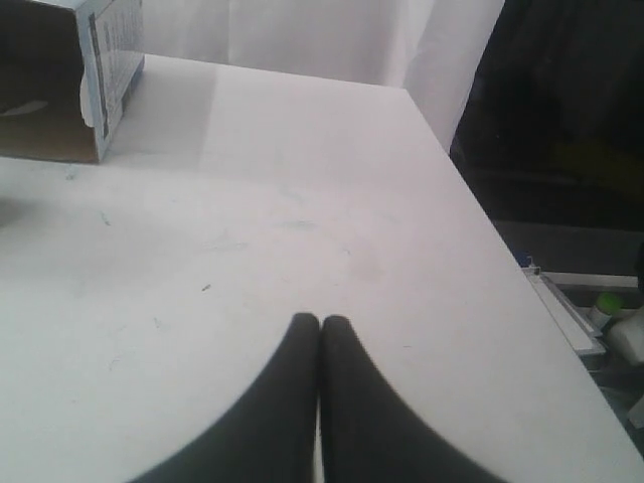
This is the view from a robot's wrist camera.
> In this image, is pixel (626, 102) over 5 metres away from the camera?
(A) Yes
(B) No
(B)
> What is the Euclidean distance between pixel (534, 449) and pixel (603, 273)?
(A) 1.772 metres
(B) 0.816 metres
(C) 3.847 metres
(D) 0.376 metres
(A)
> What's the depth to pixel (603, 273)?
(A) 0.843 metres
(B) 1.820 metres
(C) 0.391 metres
(B)
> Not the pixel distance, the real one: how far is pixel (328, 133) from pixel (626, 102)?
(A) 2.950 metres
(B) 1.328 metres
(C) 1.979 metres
(C)
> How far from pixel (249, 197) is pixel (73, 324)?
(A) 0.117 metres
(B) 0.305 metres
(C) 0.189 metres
(C)
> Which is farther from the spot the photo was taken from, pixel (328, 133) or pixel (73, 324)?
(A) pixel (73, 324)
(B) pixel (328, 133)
(B)
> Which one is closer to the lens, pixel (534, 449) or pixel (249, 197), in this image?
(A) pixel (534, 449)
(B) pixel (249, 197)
(A)
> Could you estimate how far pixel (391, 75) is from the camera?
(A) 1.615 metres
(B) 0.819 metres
(B)
